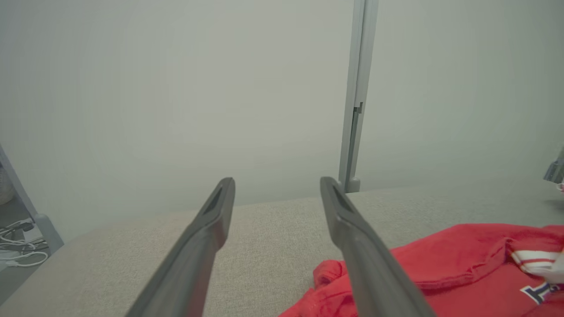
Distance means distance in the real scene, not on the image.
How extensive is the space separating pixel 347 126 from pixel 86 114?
728mm

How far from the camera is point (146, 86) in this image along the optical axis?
54.2cm

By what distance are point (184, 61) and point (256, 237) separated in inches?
18.62

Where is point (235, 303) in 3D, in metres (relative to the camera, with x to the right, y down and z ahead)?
(-0.051, 0.147, 0.233)

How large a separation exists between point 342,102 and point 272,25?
0.282m

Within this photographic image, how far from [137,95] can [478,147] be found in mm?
1147

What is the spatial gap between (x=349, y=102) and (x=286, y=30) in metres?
0.267

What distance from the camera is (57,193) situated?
61.5 centimetres

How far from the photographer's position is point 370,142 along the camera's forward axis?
722 mm

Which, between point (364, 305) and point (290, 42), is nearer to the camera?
point (364, 305)

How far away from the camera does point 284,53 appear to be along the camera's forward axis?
56.5 cm

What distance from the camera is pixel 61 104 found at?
20.57 inches

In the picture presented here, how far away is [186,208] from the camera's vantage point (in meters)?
0.703

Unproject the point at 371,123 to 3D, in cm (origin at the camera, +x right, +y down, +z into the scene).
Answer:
(28.6, -14.6, 69.3)

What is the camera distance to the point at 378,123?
2.289 ft

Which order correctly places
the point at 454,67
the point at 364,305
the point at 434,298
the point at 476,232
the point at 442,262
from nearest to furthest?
the point at 364,305
the point at 434,298
the point at 442,262
the point at 476,232
the point at 454,67

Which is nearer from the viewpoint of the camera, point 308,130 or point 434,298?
point 434,298

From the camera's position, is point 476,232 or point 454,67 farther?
point 454,67

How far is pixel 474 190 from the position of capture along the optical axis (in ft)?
1.439

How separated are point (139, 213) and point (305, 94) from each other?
634 mm

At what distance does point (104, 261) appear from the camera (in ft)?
0.990

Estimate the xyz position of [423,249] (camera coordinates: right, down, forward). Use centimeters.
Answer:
(15.2, 8.7, 23.0)

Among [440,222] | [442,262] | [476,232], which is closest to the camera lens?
[442,262]
